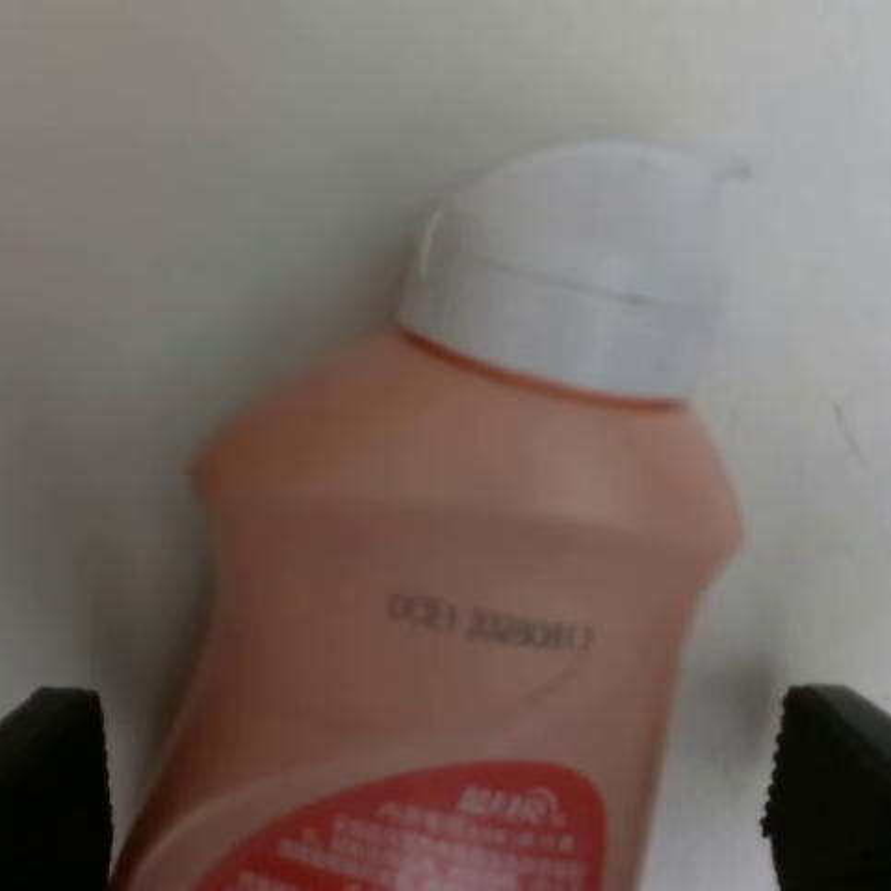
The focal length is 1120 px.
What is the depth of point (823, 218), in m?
0.109
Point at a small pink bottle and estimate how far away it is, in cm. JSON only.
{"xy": [476, 520], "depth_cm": 8.6}
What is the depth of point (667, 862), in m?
0.128
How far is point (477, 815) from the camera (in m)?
0.092
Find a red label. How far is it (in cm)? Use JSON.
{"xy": [466, 826], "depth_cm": 9.3}
